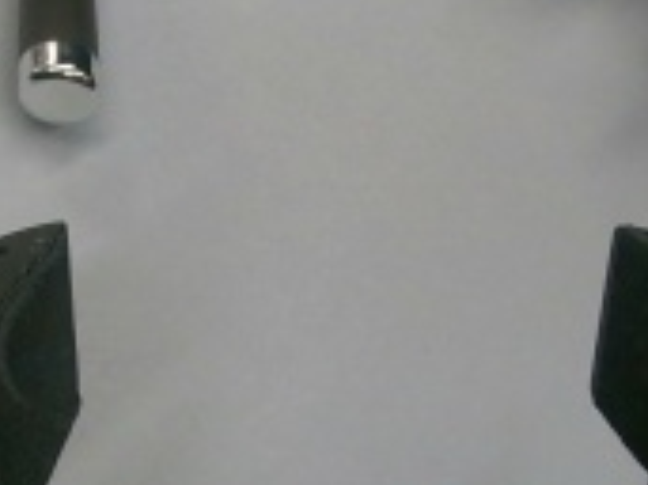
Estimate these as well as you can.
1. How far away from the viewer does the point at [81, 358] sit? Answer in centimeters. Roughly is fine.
17
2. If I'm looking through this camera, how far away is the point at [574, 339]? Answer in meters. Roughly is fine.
0.24
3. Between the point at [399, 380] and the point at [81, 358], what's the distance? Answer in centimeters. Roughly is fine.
8
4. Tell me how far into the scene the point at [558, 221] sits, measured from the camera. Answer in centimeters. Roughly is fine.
27
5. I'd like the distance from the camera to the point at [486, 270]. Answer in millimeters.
241
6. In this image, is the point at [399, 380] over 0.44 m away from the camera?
No.
